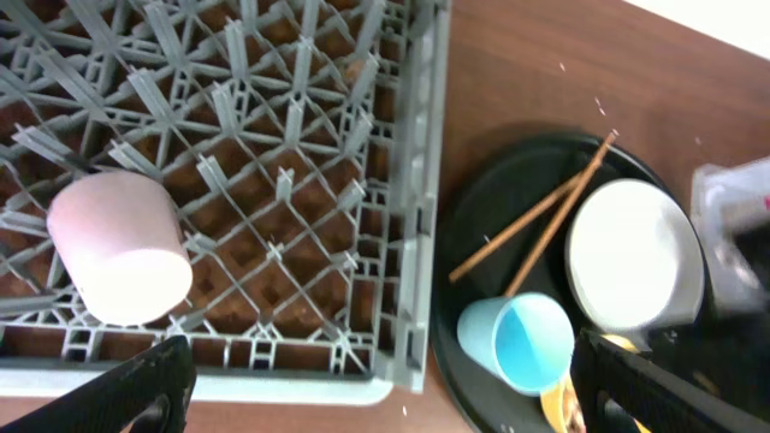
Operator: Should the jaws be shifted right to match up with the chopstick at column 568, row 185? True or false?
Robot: true
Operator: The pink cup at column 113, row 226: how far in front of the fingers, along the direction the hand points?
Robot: 13.4 cm
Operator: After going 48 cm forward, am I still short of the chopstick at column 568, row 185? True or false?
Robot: false
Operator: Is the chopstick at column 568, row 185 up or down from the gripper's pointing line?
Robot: down
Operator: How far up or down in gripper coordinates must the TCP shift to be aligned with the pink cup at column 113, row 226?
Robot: down 3.4 cm
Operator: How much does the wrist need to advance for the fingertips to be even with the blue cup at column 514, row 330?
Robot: 21.0 cm
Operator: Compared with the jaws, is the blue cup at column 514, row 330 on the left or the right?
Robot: right
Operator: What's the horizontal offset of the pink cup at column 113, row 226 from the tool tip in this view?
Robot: left 16.2 cm
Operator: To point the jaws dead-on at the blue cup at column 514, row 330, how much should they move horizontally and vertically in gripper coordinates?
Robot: right 11.9 cm; down 18.2 cm
